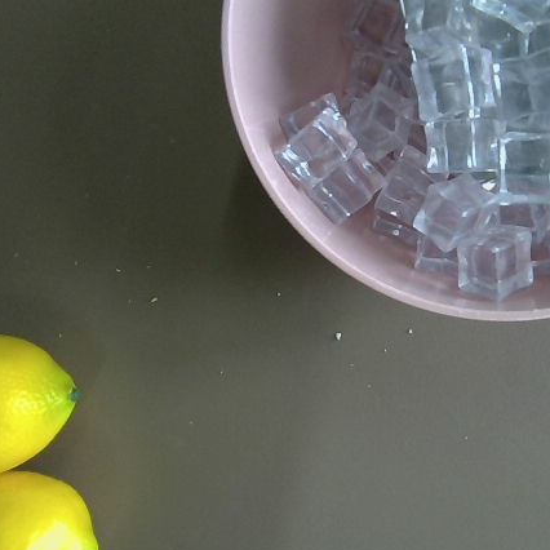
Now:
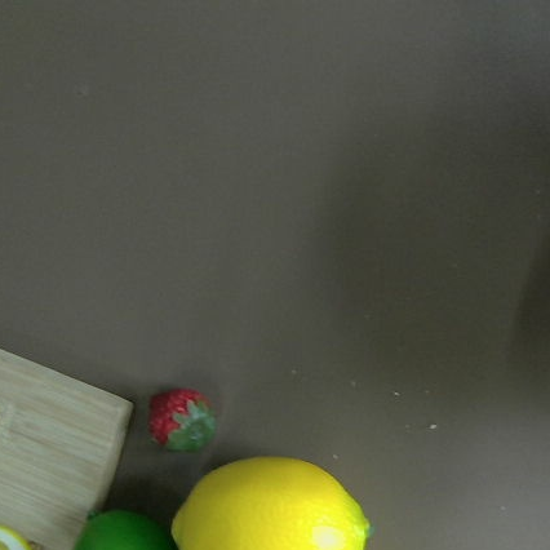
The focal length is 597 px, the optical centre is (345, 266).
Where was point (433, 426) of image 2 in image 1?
[154, 299]
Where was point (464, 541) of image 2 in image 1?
[187, 407]
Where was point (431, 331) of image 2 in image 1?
[150, 206]
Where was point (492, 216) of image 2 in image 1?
[204, 89]
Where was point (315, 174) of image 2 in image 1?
[27, 51]
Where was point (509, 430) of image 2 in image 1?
[226, 298]
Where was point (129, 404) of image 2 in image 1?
out of view
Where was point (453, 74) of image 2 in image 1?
out of view
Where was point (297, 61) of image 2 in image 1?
out of view
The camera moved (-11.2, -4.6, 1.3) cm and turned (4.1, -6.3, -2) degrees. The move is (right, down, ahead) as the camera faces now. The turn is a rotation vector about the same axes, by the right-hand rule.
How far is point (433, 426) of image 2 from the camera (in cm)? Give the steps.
Same point in image 1: (154, 299)
Lens distortion: small
Corrected for the turn = (154, 299) rotated by (-4.1, 6.3, 2) degrees = (222, 335)
Parallax in x = 222 − 433 = -211 px
Pixels from centre = 222 − 345 = -123 px
Depth = (focal length × move right − pixels from centre × move ahead) / parallax = (597 × (-11.2) − (-123) × 1.3) / (-211) = (-6686.4 − (-159.9)) / (-211) = -6526.5 / (-211) = 30.9 cm
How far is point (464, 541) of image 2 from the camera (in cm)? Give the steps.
Same point in image 1: (187, 407)
Lens distortion: small
Corrected for the turn = (187, 407) rotated by (-4.1, 6.3, 2) degrees = (248, 445)
Parallax in x = 248 − 464 = -216 px
Pixels from centre = 248 − 345 = -97 px
Depth = (focal length × move right − pixels from centre × move ahead) / parallax = (597 × (-11.2) − (-97) × 1.3) / (-216) = (-6686.4 − (-126.1)) / (-216) = -6560.3 / (-216) = 30.4 cm
